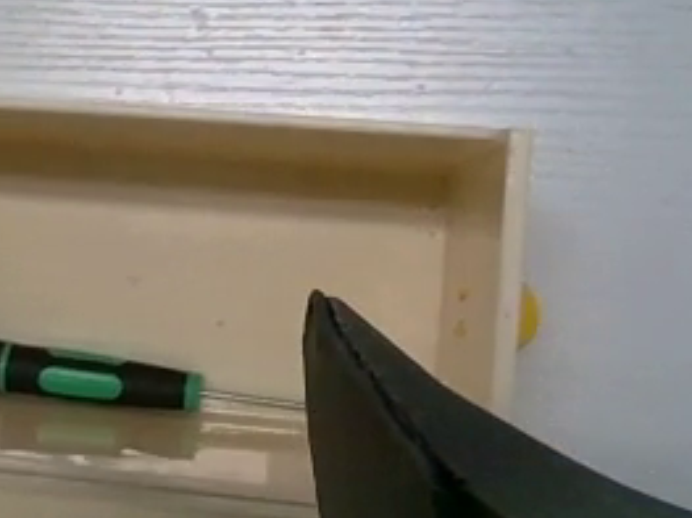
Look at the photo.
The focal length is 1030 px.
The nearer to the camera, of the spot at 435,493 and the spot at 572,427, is the spot at 435,493.
